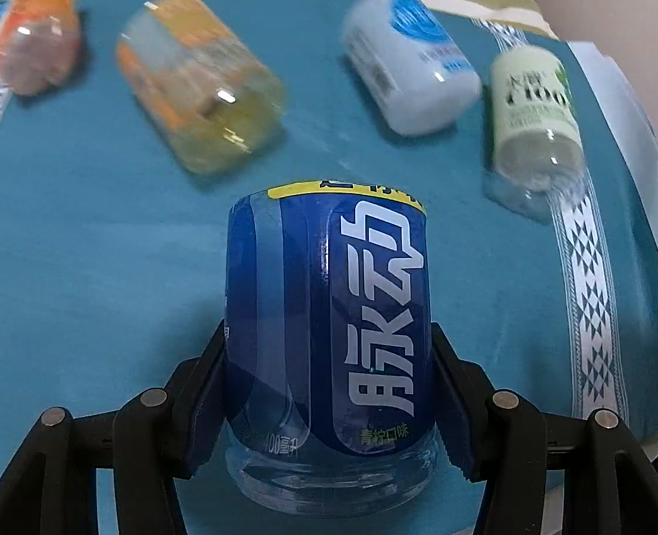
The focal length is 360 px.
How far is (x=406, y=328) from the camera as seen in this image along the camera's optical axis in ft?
0.286

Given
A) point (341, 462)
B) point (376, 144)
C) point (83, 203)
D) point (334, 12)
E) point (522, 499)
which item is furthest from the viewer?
point (334, 12)

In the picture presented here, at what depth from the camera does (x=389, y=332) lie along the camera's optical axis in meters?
0.085

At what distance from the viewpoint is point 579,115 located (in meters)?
0.276

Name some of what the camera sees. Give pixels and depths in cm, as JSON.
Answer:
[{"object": "blue-labelled cup", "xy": [329, 339], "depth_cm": 8.0}]

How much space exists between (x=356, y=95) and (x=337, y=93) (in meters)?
0.012

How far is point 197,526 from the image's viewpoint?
13.7 cm

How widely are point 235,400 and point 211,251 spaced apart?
99mm

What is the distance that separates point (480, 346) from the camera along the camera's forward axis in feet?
0.639

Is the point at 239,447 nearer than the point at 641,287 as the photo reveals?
Yes

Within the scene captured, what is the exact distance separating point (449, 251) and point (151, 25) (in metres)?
0.199

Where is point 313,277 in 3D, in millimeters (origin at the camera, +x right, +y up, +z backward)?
(-4, -2, -82)

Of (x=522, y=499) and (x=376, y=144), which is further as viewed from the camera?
(x=376, y=144)

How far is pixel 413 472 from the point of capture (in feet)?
0.262

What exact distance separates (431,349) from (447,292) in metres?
0.109

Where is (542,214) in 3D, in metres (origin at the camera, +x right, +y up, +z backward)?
(0.154, 0.035, -0.229)

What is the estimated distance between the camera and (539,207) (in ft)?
0.743

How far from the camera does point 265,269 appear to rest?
0.285ft
